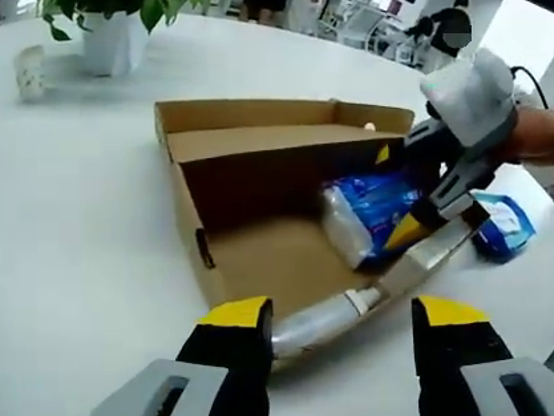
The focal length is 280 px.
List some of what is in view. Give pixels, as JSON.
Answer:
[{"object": "white desk", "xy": [29, 231]}]

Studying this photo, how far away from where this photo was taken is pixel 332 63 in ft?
2.479

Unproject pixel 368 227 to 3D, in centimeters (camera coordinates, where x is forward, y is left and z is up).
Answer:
(26.0, -8.7, -2.0)

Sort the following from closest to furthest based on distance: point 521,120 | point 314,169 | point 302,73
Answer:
point 521,120 → point 314,169 → point 302,73

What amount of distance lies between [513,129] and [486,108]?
0.045 metres

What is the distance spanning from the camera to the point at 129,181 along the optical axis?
29.2 cm

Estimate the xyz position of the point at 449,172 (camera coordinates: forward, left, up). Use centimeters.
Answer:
(23.2, -16.5, 3.3)

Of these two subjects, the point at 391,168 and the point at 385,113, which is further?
the point at 385,113

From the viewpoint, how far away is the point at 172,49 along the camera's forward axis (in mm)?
558

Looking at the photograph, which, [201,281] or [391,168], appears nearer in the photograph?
[201,281]

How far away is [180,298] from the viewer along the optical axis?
8.88 inches

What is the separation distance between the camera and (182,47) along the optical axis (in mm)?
579

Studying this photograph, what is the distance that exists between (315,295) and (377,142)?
0.185 m

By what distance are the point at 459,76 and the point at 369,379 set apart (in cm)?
26.8

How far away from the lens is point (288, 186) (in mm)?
288

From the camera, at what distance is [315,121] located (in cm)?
43.0

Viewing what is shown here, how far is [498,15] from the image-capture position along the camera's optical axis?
3.167m

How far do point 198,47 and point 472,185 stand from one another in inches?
25.94
